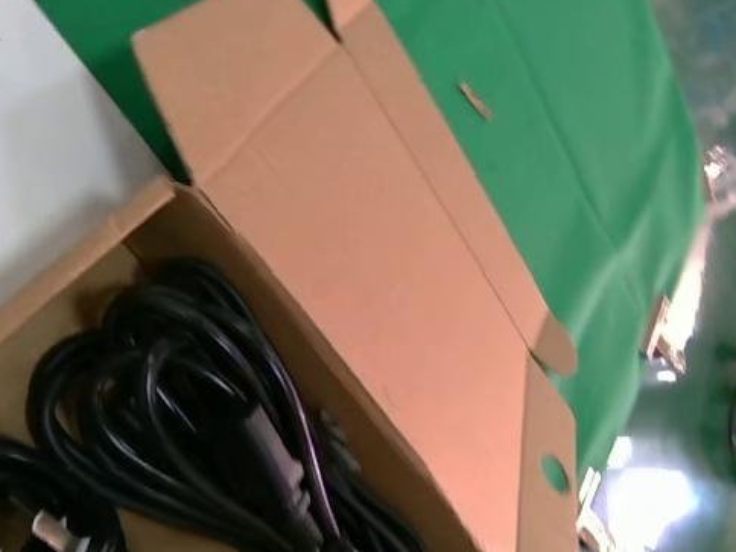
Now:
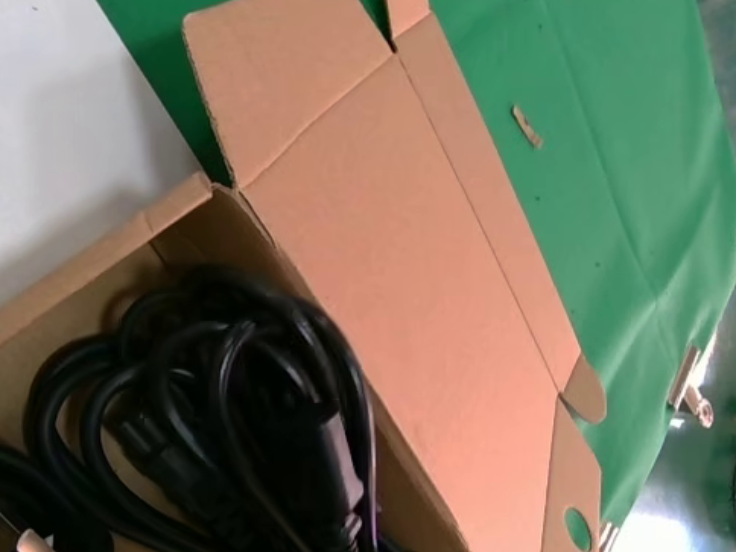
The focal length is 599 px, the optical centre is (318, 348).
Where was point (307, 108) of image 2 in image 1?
[257, 105]
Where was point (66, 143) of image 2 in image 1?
[38, 159]
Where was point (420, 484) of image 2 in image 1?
[394, 439]
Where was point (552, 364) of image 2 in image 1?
[520, 322]
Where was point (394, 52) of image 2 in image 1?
[339, 42]
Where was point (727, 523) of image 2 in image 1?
[726, 468]
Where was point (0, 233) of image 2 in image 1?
out of view
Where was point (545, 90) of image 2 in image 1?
[490, 63]
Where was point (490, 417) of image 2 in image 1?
[460, 376]
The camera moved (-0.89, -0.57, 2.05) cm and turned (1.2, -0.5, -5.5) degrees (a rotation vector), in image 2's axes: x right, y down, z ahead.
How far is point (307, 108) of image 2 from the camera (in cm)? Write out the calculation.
In image 1: (257, 105)
Lens distortion: small
Without the rotation = (257, 105) rotated by (-1.2, 0.5, 5.5) degrees = (286, 115)
Disparity in x = 286 - 307 = -21 px
Pixels from centre = 286 - 318 = -32 px
Depth = (focal length × move right - pixels from centre × move ahead) / disparity = (599 × (-0.89) - (-32) × 2.05) / (-21) = (-533.11 - (-65.6)) / (-21) = -467.51 / (-21) = 22.3 cm
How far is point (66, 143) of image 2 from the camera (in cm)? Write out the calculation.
In image 1: (38, 159)
Lens distortion: small
Without the rotation = (38, 159) rotated by (-1.2, 0.5, 5.5) degrees = (65, 148)
Disparity in y = 148 - 143 = 5 px, too small to triangulate
Depth ≈ 19.4 cm
